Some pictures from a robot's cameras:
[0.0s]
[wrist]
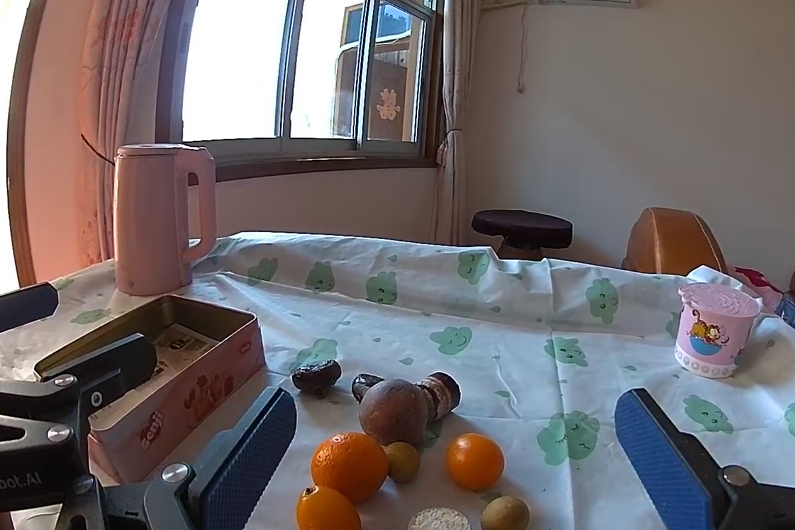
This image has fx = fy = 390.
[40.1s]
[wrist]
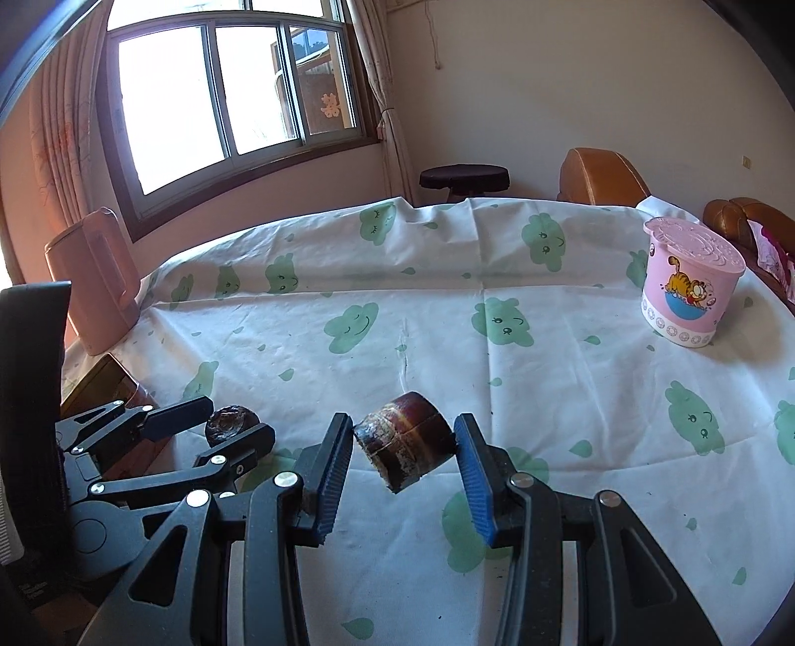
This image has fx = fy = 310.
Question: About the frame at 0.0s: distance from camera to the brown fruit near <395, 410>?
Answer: 23.7 centimeters.

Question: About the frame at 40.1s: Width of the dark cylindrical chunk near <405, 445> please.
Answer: Something like 3.2 centimeters.

